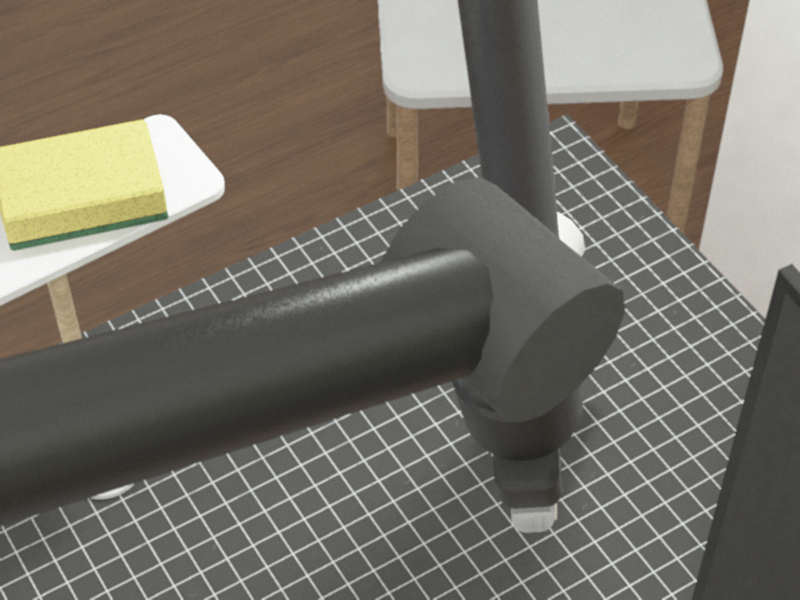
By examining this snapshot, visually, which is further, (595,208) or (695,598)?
(595,208)

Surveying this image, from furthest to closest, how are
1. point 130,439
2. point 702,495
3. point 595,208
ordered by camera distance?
point 595,208 → point 702,495 → point 130,439

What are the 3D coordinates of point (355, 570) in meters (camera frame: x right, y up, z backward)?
(-0.031, -0.191, -1.175)

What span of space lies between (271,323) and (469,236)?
0.113 m

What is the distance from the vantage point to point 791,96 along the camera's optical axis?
152.5cm

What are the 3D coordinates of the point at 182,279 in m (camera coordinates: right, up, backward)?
(-0.330, 0.031, -2.527)

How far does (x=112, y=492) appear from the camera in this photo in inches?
47.59

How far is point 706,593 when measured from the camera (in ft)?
3.291

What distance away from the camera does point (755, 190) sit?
1642 mm

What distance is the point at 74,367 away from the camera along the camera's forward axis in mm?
579

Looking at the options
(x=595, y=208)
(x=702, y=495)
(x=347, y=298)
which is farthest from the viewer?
(x=595, y=208)

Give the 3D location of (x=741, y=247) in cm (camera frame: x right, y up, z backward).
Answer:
(35.0, 5.4, -170.9)

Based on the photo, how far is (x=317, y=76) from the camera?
281.1 cm

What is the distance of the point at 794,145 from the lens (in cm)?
155.3

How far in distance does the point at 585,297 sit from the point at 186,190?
1.355 feet

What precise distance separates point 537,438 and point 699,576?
0.252 m

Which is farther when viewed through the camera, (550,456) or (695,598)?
(695,598)

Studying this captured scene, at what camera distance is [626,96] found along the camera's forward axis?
2.138 metres

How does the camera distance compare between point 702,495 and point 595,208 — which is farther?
point 595,208

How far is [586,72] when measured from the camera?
2143mm

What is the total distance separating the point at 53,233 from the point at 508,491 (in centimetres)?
34.0

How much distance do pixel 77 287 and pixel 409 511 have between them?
1413 millimetres

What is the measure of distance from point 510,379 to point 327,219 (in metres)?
1.930
